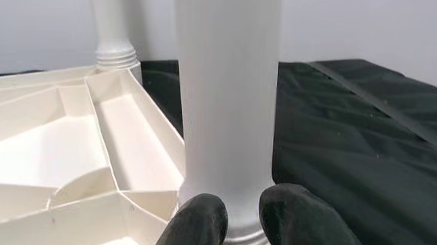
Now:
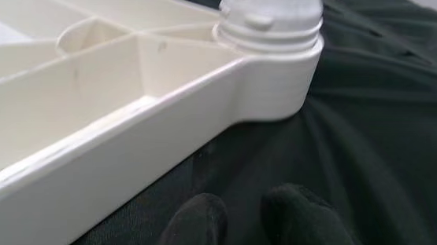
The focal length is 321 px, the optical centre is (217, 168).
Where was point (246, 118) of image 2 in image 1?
hidden
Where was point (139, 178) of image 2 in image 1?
out of view
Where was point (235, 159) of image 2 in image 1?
out of view
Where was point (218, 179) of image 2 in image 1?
out of view
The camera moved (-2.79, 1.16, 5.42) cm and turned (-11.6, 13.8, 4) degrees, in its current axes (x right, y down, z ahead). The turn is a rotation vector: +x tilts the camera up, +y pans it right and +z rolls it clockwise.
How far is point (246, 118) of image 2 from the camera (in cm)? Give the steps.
Match in image 1: hidden, so can't triangulate
Depth by eye: about 16.9 cm
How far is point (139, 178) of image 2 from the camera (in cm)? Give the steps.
Match in image 1: out of view, so can't triangulate
Depth by eye: about 12.3 cm
